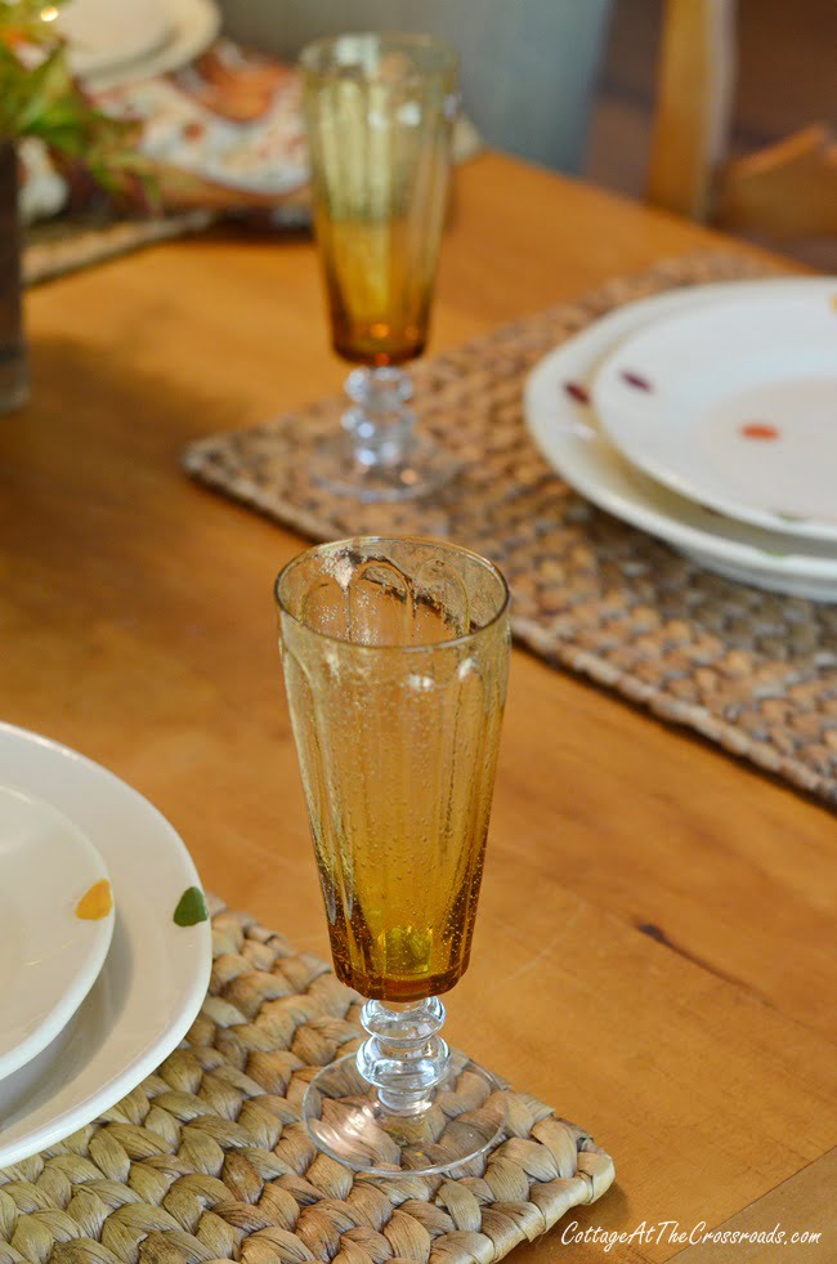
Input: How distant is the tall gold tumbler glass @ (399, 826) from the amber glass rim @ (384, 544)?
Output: 9.2 cm
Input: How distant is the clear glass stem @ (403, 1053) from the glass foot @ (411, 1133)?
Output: 2.8 cm
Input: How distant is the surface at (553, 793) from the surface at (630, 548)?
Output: 19.6 cm
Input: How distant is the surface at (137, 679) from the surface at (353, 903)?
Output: 29.5 cm
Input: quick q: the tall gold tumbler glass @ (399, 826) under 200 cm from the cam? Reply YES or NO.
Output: YES
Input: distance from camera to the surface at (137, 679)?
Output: The surface at (137, 679) sits about 103.2 cm away.
